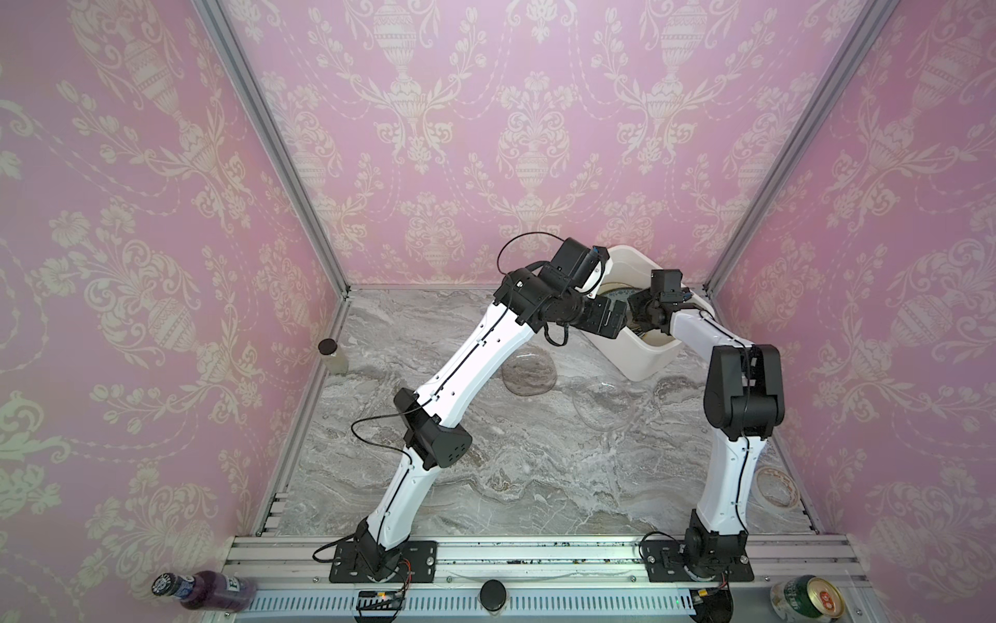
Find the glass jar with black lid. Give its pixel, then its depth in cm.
(337, 362), 98.0 cm
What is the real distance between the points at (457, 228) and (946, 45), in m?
0.990
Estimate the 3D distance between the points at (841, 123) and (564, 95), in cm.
57.5
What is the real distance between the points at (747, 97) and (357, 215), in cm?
98.6
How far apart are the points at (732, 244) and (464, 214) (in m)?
0.783
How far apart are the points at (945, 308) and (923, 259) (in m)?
0.088
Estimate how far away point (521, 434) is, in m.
0.926
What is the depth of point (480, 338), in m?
0.526
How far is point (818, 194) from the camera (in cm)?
85.8
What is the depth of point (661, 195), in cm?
102.5
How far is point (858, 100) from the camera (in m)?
0.752
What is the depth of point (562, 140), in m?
0.912
